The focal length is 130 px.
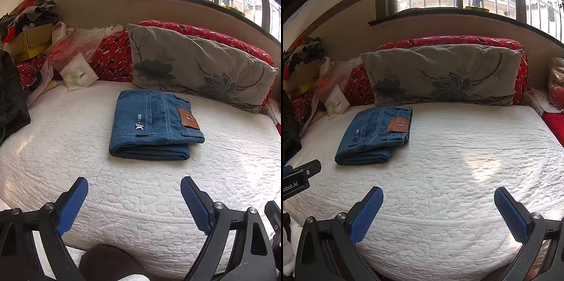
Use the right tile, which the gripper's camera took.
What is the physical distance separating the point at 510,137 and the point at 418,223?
346mm

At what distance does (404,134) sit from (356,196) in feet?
0.647

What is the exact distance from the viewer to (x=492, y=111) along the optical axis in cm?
46.3

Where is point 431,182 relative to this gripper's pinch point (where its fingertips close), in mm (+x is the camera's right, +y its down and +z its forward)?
(2, 45, 147)

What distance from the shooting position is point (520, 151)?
297mm

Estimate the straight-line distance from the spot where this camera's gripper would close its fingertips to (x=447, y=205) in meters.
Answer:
0.139

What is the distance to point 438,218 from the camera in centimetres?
21.8

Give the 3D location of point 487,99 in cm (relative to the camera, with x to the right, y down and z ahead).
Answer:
(26.5, -17.9, 49.5)

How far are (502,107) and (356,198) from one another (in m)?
0.604

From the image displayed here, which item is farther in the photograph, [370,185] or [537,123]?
[537,123]

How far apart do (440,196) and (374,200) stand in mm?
183

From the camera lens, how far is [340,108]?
2.023 ft

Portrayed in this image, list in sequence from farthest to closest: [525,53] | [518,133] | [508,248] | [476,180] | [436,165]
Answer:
[525,53] → [518,133] → [436,165] → [476,180] → [508,248]

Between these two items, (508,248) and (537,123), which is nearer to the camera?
(508,248)

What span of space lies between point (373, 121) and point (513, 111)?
1.734 feet

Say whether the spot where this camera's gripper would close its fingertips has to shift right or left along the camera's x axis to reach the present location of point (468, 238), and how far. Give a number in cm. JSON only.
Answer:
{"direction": "right", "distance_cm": 6.2}

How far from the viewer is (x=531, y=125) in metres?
0.369

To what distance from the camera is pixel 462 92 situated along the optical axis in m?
0.499

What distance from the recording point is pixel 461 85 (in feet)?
1.562

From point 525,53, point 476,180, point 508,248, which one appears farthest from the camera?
point 525,53

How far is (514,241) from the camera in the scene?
151 millimetres

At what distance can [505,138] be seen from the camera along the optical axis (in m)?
0.341

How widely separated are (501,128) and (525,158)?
136 mm

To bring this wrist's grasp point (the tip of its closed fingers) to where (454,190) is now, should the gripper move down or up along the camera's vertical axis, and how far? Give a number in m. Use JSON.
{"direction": "down", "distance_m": 0.058}

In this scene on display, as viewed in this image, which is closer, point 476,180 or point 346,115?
point 476,180

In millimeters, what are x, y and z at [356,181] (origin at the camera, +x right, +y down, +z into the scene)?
(-168, 96, 286)

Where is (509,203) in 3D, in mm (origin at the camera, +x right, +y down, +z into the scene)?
(59, 43, 70)
